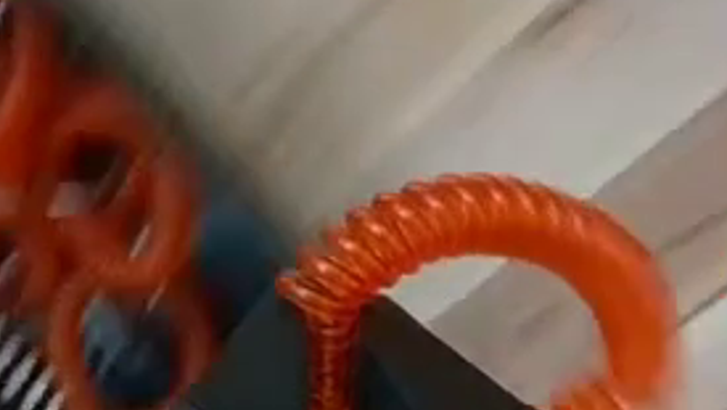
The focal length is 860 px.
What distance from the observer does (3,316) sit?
234mm

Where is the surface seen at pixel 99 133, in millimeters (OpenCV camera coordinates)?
(-67, -18, 210)

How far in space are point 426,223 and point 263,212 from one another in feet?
0.454

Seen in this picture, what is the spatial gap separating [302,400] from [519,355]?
0.176 m

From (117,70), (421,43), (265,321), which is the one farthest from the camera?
(421,43)

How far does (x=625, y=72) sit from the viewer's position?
0.217 m

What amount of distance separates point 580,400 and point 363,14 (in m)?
0.125

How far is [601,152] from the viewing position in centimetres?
22.4

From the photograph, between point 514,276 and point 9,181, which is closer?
point 9,181

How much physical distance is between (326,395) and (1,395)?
0.166 meters

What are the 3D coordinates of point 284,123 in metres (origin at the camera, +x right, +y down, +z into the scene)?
(-0.022, -0.022, 0.226)

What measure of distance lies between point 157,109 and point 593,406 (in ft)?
0.399

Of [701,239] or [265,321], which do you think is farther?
[701,239]

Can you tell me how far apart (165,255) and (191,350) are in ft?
0.142

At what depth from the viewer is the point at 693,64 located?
0.215 meters

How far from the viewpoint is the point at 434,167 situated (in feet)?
0.748

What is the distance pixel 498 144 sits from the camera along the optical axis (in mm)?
225

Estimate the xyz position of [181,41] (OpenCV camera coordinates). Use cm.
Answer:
(-4.8, -4.3, 22.1)

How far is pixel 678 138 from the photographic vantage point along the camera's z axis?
0.727 ft

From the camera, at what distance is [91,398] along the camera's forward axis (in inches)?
8.97

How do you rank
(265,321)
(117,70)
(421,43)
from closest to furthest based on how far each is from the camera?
1. (265,321)
2. (117,70)
3. (421,43)

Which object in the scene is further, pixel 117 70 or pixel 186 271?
pixel 186 271

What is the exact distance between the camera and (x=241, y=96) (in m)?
0.225
